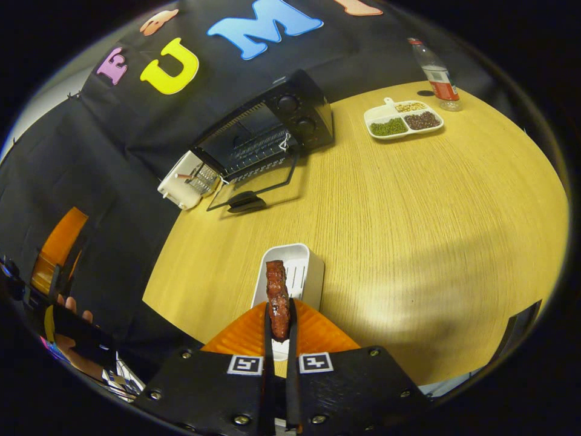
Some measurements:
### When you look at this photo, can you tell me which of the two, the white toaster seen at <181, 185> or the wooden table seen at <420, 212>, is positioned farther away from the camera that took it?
The white toaster

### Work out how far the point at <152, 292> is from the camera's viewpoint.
Around 46.4 cm

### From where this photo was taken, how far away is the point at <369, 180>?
Around 25.6 cm

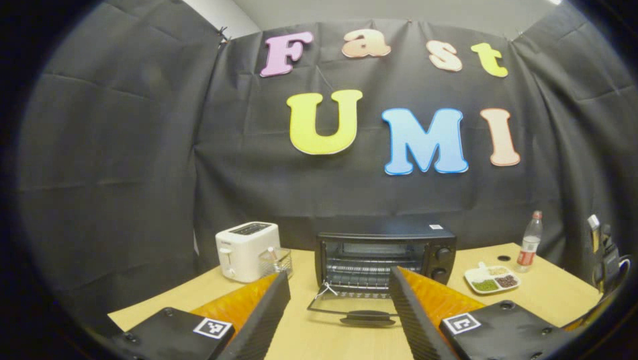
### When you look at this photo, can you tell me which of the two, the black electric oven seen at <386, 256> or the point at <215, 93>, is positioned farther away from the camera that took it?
The point at <215, 93>

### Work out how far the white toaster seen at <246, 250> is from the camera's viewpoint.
Around 57.3 cm

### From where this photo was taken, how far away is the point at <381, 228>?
Around 55.4 cm

